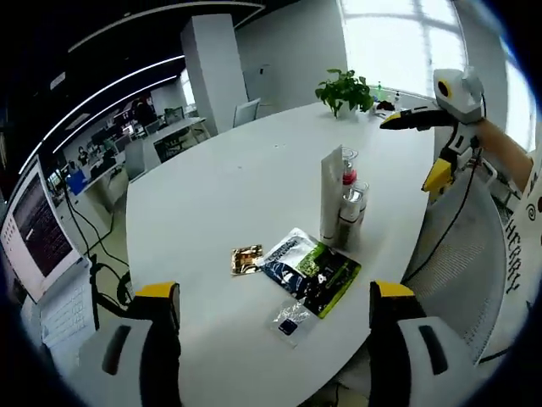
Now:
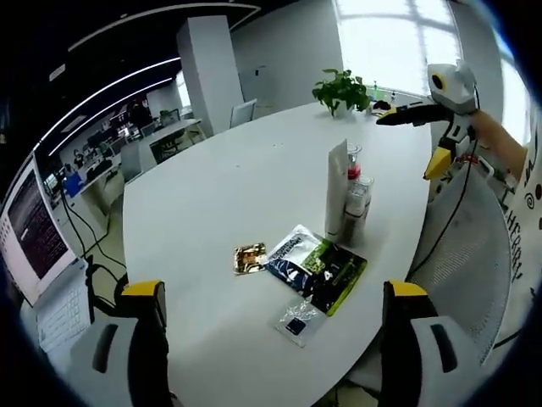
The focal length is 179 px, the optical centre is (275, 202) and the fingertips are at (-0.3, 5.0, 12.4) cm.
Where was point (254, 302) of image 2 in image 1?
[249, 302]
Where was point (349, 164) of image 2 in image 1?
[344, 169]
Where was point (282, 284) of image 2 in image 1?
[277, 286]
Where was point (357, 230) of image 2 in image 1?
[352, 234]
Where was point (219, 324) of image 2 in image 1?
[217, 323]
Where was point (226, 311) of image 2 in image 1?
[223, 310]
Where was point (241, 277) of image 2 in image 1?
[238, 278]
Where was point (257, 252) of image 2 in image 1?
[254, 254]
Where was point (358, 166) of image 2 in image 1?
[354, 171]
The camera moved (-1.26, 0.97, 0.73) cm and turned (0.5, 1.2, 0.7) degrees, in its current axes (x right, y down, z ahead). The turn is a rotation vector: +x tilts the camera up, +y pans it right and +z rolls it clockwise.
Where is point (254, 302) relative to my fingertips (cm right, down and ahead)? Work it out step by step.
Same point in image 1: (249, 302)
Lens distortion: too large to triangulate
Depth by eye ~ 25.4 cm
Right of the camera ~ -3.3 cm
Down from the camera ~ 15.9 cm
From the fingertips = (right, down, depth) - fingertips = (-3.3, 15.9, 25.4) - (-0.3, 5.0, 12.4) = (-3.0, 10.9, 13.0) cm
Between the fingers? no
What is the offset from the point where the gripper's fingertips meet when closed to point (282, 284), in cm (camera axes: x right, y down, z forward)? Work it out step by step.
Same point in image 1: (277, 286)
Lens distortion: small
Without the rotation = (277, 286) rotated by (-0.5, -1.2, -0.7) degrees = (274, 288)
Disparity in x = 274 - 282 = -8 px, too small to triangulate
Depth by eye ~ 27.3 cm
Right of the camera ~ 1.2 cm
Down from the camera ~ 13.4 cm
From the fingertips = (right, down, depth) - fingertips = (1.2, 13.4, 27.3) - (-0.3, 5.0, 12.4) = (1.5, 8.4, 14.9) cm
Between the fingers? no
